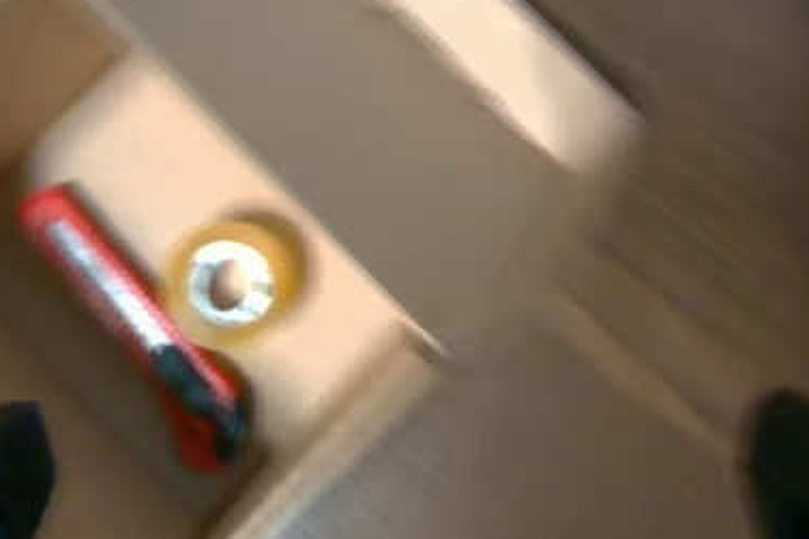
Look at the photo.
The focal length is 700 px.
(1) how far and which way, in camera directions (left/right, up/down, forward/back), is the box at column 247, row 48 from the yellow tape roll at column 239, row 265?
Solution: 1 in right; 3 in up; 2 in back
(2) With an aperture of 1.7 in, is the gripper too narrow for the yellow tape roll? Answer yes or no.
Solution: yes
